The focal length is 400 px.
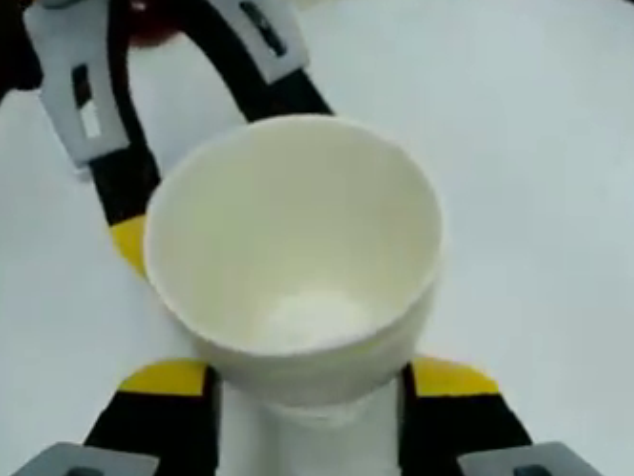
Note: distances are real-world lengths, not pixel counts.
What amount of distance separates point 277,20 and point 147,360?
17.3 cm

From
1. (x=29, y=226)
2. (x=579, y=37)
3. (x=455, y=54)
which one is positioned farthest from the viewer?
(x=579, y=37)

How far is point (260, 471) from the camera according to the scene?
0.155m

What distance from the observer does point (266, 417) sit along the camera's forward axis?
17.2 centimetres

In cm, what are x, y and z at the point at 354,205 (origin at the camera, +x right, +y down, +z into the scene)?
(1.2, -1.0, 12.7)

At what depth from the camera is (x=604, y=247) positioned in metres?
0.212

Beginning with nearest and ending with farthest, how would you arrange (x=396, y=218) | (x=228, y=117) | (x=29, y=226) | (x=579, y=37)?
(x=396, y=218), (x=29, y=226), (x=228, y=117), (x=579, y=37)

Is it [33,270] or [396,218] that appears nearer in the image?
[396,218]

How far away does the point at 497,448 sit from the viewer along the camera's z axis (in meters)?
0.069

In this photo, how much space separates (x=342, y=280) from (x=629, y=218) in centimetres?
23.3

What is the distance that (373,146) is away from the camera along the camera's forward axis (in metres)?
0.115

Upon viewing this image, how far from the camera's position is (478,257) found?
0.220 m

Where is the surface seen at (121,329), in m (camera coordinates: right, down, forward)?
(-0.108, 0.054, 0.204)

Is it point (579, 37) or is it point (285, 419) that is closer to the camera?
point (285, 419)

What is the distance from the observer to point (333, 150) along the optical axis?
120 mm

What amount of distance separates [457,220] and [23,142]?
16.77 inches

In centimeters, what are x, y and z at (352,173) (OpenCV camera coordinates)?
(1.1, -2.0, 12.2)

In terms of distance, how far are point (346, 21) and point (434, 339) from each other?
42.7cm

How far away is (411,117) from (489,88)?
0.099 m

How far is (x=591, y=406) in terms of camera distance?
154mm

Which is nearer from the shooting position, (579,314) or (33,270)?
(579,314)

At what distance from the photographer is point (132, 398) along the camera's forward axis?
81 millimetres

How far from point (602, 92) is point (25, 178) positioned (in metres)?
0.584
